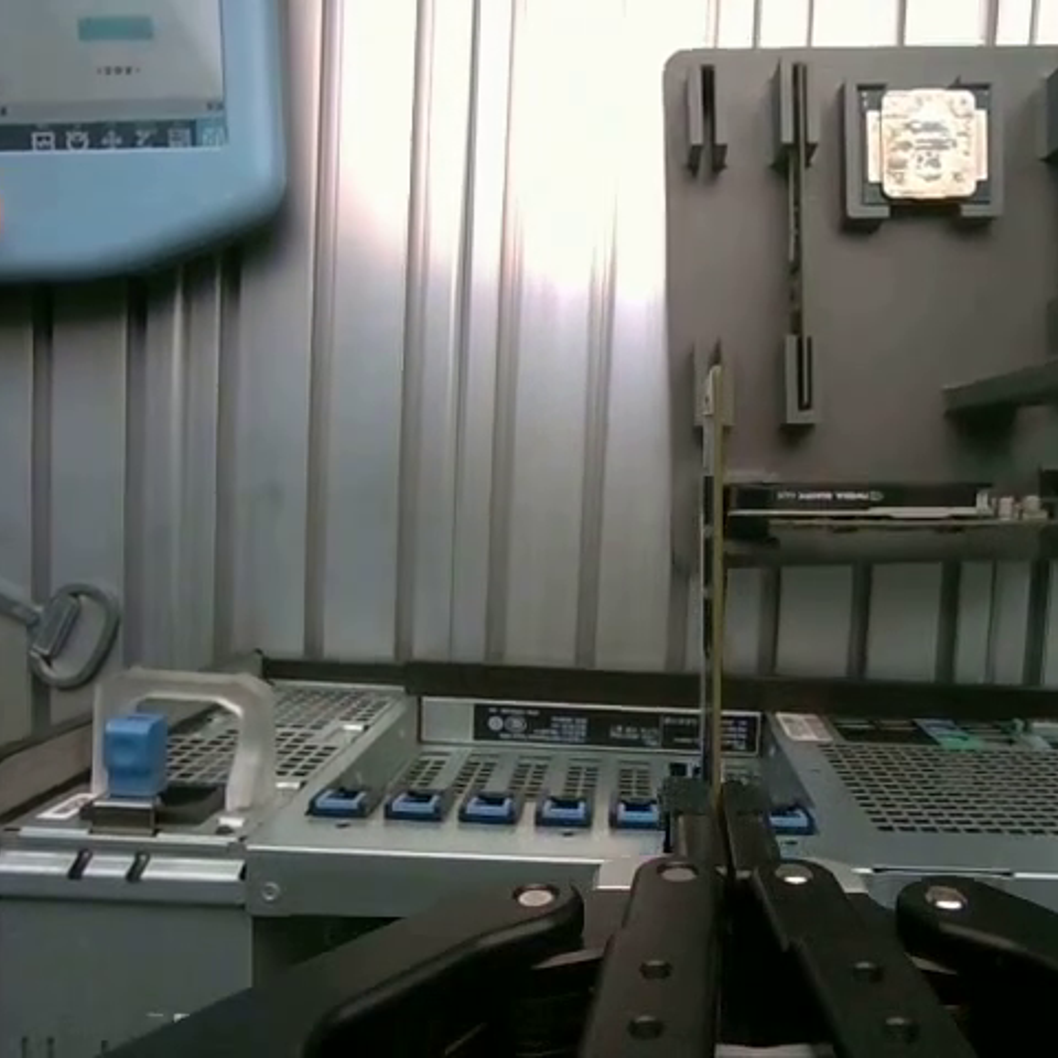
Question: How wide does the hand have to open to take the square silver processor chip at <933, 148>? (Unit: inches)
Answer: Approximately 1.8 inches

